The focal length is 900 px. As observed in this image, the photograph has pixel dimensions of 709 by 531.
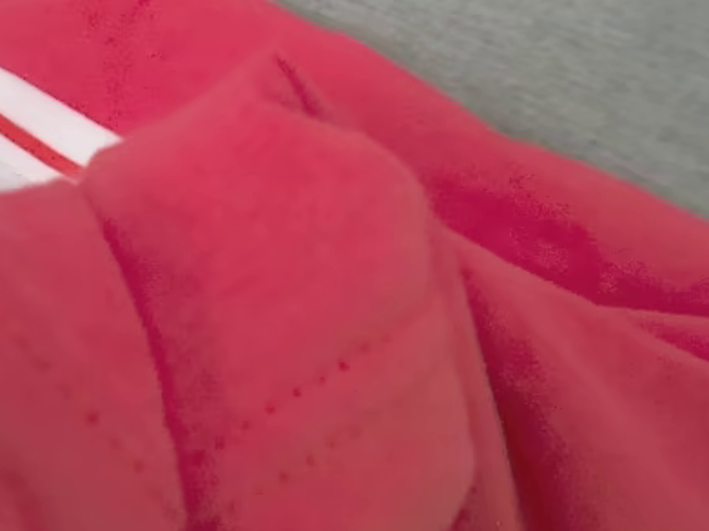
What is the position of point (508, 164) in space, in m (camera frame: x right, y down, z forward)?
(0.027, -0.018, 0.168)

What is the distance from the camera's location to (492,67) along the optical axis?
0.18 metres

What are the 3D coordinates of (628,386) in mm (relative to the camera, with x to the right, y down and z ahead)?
(36, 16, 132)

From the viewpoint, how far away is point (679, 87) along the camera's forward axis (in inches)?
6.88

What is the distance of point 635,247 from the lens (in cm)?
16.0

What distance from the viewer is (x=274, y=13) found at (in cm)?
18.4

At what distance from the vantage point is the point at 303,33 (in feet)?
0.59

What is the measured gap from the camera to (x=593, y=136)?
174 millimetres

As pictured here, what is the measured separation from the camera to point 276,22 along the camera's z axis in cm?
18.3

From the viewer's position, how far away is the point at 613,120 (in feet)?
0.57

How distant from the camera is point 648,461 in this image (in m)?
0.13
